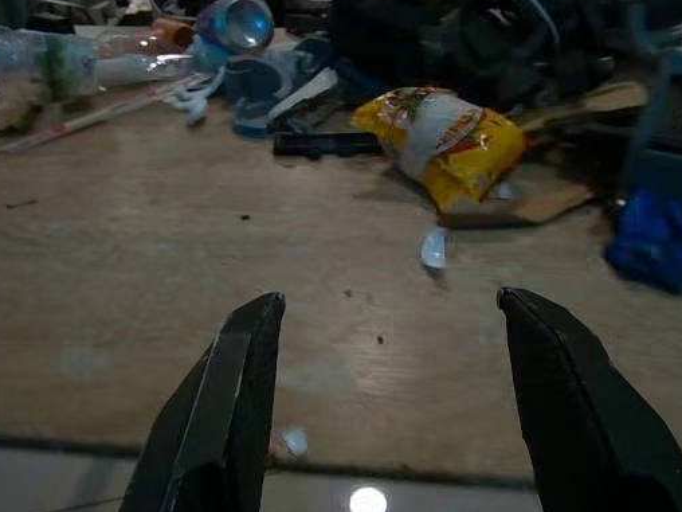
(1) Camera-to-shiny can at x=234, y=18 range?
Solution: 56cm
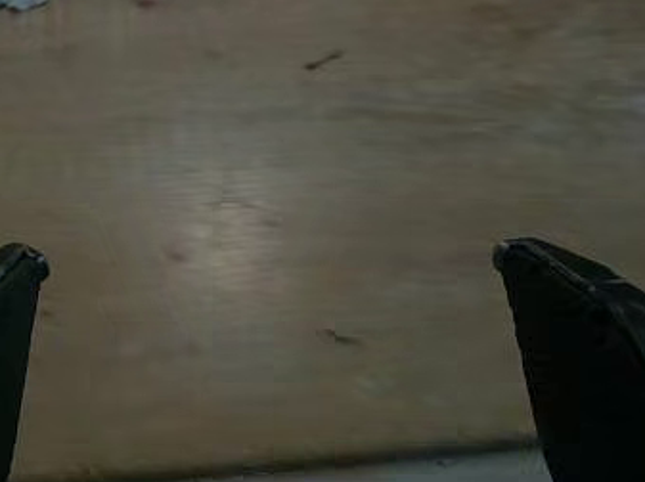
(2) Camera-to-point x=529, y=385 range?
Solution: 11cm
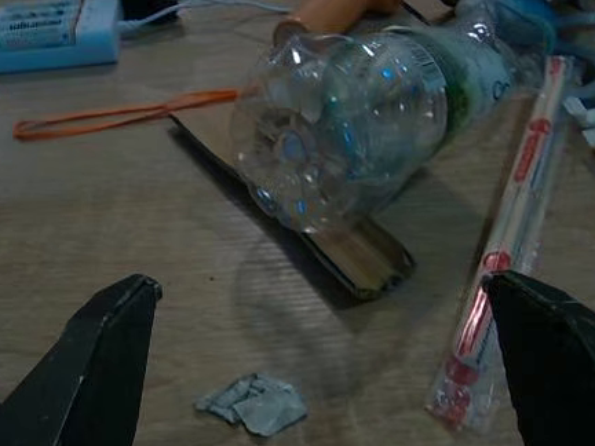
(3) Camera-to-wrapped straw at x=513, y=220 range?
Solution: 24cm
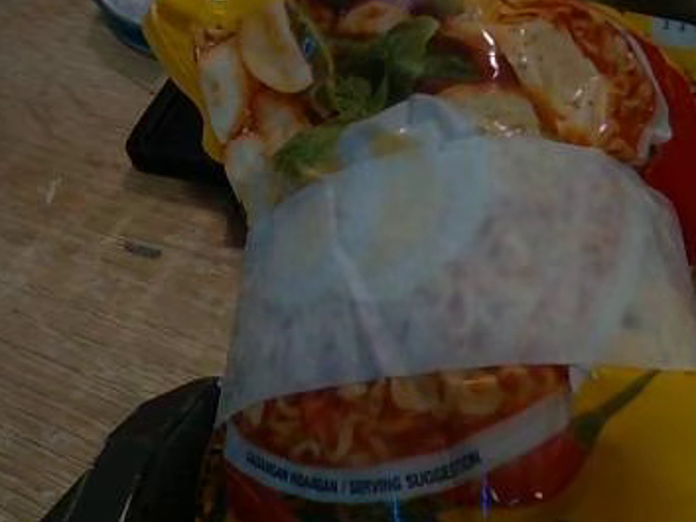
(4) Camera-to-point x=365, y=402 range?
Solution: 7cm
